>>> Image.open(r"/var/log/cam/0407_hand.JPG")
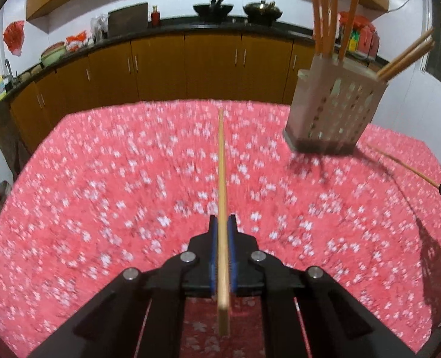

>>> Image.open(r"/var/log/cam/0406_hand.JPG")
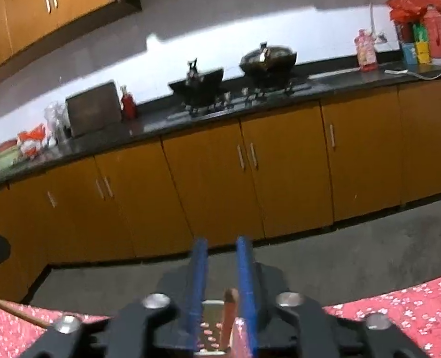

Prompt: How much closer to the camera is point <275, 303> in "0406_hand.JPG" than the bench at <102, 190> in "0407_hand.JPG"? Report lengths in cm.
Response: 12 centimetres.

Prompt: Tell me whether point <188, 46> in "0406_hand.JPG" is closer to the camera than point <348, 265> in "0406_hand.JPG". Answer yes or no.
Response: No.

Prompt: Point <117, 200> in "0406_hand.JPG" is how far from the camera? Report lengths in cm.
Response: 151 centimetres.

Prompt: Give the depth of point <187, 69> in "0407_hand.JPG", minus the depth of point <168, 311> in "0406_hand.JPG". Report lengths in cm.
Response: 107 centimetres.

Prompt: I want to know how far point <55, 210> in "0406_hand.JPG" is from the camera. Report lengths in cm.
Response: 158 centimetres.

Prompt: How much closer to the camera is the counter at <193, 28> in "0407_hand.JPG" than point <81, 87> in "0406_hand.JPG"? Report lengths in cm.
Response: 95 centimetres.

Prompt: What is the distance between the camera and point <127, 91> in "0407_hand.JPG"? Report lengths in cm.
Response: 120 centimetres.

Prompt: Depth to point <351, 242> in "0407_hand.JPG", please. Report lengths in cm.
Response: 16 centimetres.

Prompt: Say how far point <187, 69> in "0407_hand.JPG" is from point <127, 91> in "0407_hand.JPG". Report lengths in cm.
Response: 51 centimetres.

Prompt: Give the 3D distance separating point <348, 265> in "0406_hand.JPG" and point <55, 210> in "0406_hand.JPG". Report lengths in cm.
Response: 168 centimetres.

